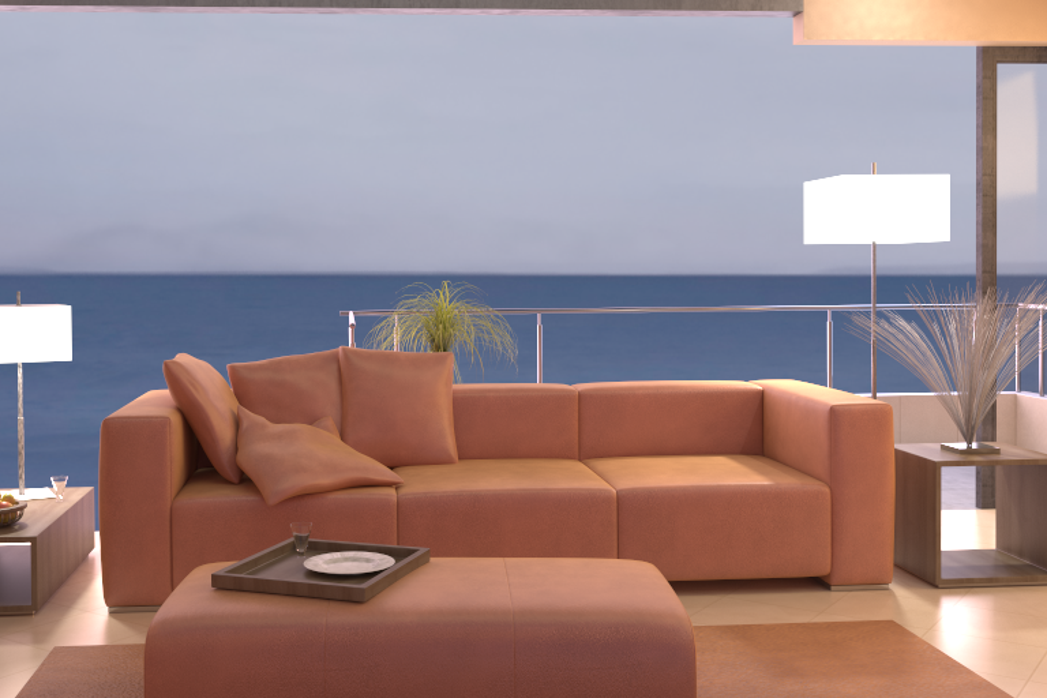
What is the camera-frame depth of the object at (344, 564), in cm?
317.9
